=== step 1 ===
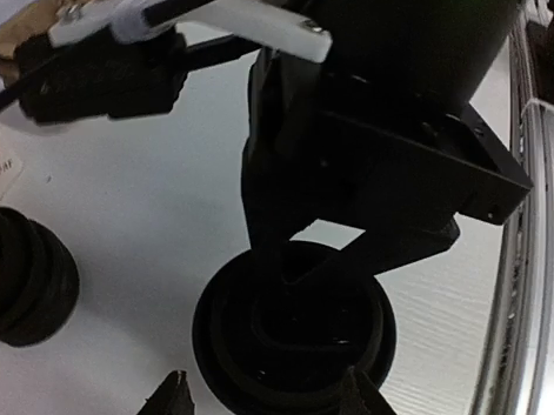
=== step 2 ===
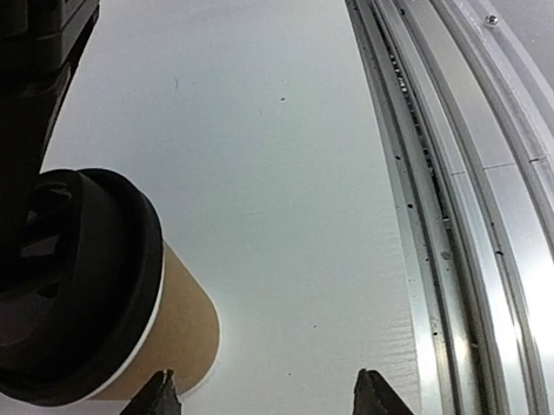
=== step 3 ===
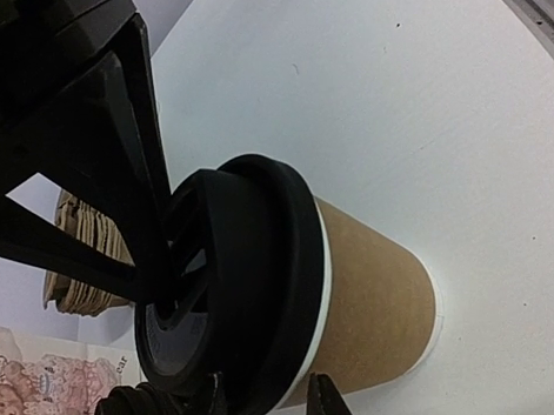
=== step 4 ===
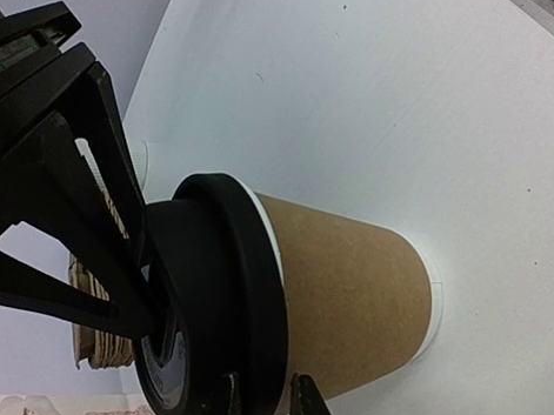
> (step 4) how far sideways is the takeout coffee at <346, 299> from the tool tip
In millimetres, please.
About 22 millimetres right, I think.
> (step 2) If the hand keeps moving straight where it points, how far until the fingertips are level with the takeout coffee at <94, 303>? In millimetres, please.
14 millimetres or so.
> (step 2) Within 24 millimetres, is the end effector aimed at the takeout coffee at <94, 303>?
No
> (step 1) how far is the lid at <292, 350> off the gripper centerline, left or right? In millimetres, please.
Around 9 millimetres right.
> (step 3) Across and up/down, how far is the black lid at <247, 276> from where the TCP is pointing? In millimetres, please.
5 millimetres left and 29 millimetres up, then it's aligned.
